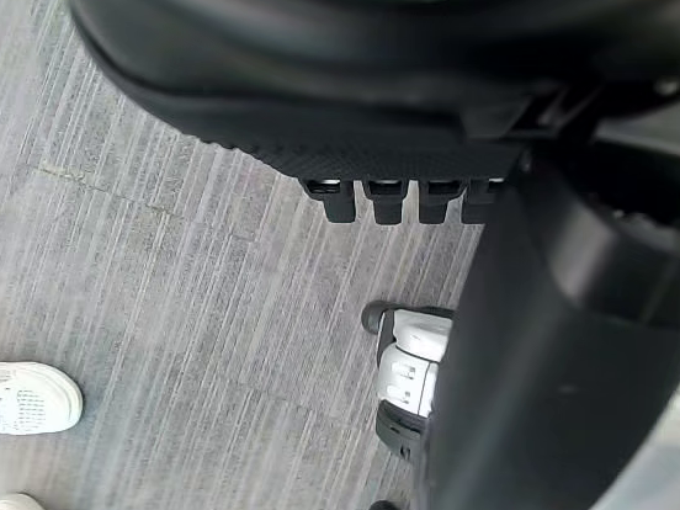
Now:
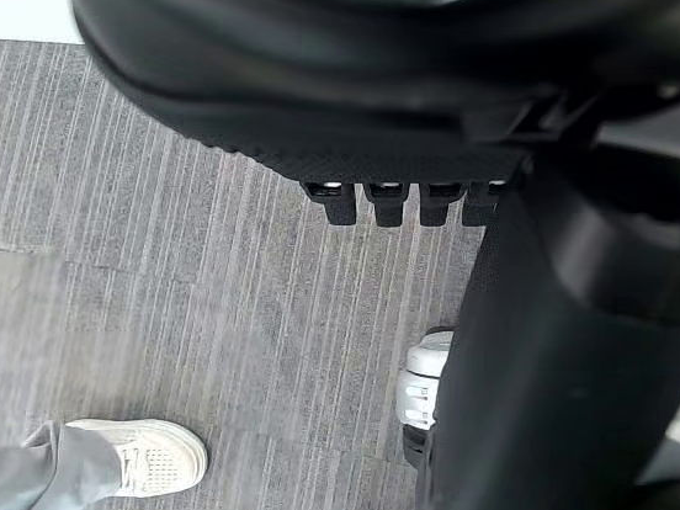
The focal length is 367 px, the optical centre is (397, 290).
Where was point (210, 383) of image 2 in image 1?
[255, 347]
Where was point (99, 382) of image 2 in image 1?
[139, 327]
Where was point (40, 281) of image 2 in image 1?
[86, 212]
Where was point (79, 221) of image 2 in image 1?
[136, 154]
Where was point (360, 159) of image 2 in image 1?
on the gripper
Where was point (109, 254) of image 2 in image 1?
[164, 195]
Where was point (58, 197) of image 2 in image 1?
[115, 125]
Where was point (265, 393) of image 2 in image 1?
[311, 366]
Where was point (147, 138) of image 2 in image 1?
hidden
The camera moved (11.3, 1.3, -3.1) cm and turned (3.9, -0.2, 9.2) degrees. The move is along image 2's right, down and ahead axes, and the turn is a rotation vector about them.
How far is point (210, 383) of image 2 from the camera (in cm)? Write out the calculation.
Same point in image 1: (255, 347)
Lens distortion: small
Without the rotation = (255, 347) rotated by (-3.9, 0.2, -9.2) degrees = (267, 395)
Disparity in x = 267 − 210 = 57 px
Pixels from centre = 267 − 397 = -130 px
Depth = (focal length × move right − pixels from centre × move ahead) / disparity = (367 × 11.3 − (-130) × (-3.1)) / 57 = (4147.1 − 403) / 57 = 3744.1 / 57 = 65.7 cm
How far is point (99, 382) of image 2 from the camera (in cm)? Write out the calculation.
Same point in image 1: (139, 327)
Lens distortion: small
Without the rotation = (139, 327) rotated by (-3.9, 0.2, -9.2) degrees = (149, 394)
Disparity in x = 149 − 99 = 50 px
Pixels from centre = 149 − 397 = -248 px
Depth = (focal length × move right − pixels from centre × move ahead) / disparity = (367 × 11.3 − (-248) × (-3.1)) / 50 = (4147.1 − 768.8) / 50 = 3378.3 / 50 = 67.6 cm
